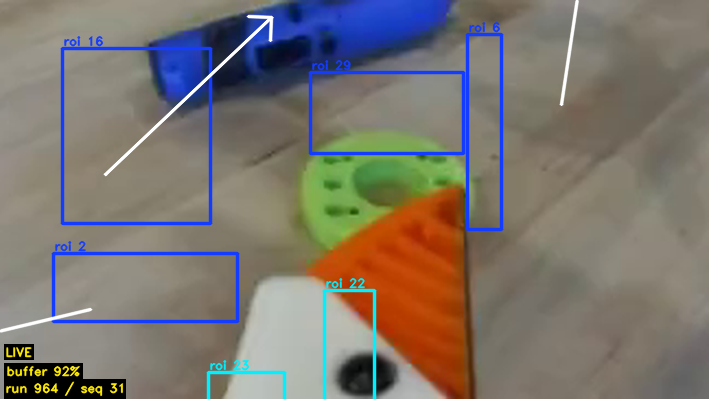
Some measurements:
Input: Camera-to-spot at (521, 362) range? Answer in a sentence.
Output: I'd say 0.364 m.
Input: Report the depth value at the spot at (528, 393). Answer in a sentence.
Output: That's 0.352 m.
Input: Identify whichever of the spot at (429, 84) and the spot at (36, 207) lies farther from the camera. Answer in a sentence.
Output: That's the spot at (429, 84).
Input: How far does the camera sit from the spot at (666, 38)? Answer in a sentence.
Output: I'd say 0.584 m.
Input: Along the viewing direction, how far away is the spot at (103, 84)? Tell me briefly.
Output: Somewhere near 0.504 m.
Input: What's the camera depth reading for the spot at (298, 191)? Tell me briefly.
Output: Around 0.442 m.
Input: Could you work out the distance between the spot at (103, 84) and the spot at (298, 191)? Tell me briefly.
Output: Around 0.149 m, point to point.
